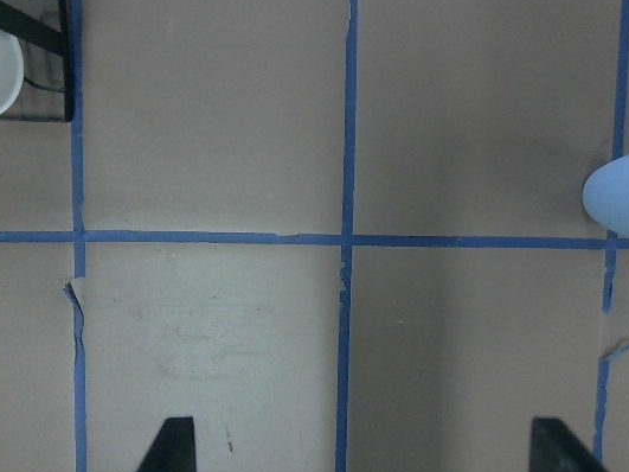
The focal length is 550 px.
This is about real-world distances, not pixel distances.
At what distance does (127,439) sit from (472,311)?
0.34 metres

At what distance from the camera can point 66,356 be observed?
1.658 ft

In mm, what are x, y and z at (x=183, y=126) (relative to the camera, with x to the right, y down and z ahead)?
(-117, -97, 488)

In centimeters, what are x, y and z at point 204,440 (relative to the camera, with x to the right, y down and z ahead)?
(-10.3, 19.1, 51.3)

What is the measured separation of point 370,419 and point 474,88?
31.6 centimetres

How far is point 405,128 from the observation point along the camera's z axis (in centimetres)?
49.0

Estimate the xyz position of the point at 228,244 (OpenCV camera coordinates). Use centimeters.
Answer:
(-7.8, 0.8, 49.8)

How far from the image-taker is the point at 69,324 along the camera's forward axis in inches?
19.79

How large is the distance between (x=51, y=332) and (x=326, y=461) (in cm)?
28.0

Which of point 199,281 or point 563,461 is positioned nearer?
point 563,461

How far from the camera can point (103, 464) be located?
1.687ft

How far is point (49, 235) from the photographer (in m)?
0.50

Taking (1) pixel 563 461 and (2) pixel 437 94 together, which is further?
(2) pixel 437 94

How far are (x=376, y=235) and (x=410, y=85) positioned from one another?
0.14m

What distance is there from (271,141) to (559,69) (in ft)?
0.86

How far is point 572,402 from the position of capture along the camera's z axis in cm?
51.3

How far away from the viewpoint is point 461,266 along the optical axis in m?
0.50

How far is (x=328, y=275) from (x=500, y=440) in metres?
0.23

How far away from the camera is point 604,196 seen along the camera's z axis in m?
0.45

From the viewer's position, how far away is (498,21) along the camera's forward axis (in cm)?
48.3

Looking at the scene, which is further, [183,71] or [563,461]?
[183,71]
